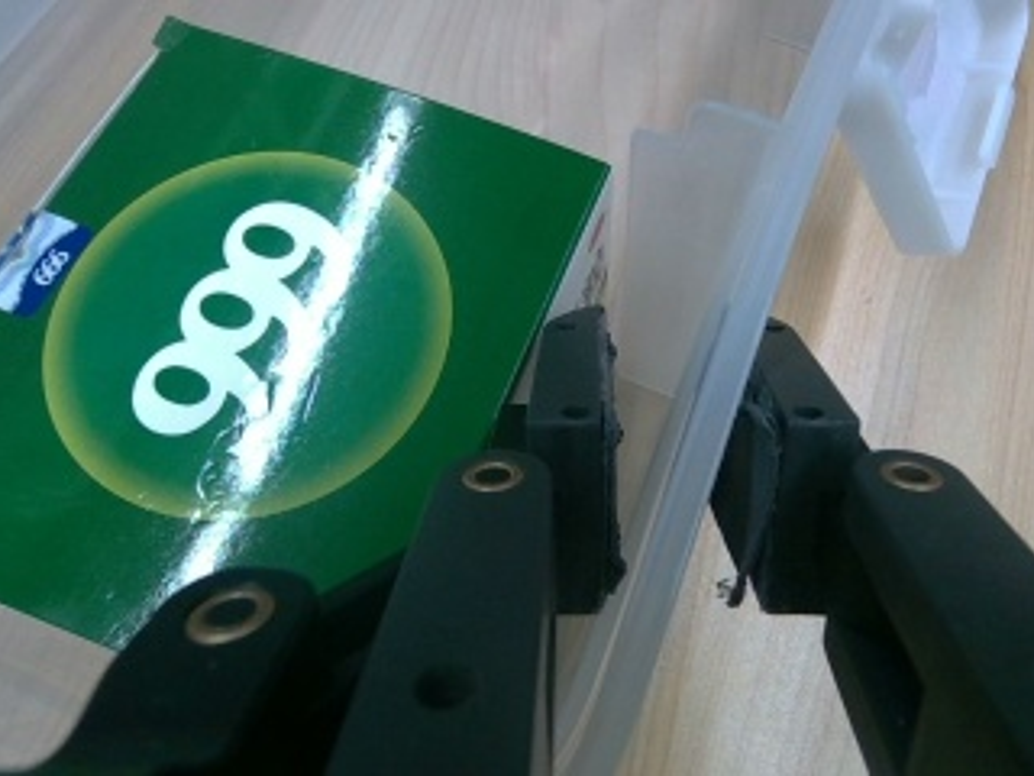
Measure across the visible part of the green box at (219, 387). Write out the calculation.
True size ≈ 8.5 cm
Endpoints: (54, 623), (422, 99)
Size in pixels = √((422 - 54)² + (623 - 99)²) = 640 px
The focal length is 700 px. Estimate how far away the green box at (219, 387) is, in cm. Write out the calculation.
Depth = focal length · true size / size in pixels = 700 · 8.5 / 640 = 9.3 cm
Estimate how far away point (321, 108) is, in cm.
10.6
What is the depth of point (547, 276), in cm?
10.0
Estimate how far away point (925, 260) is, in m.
0.193
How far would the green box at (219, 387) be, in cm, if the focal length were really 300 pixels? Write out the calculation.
Depth = focal length · true size / size in pixels = 300 · 8.5 / 640 = 4.0 cm
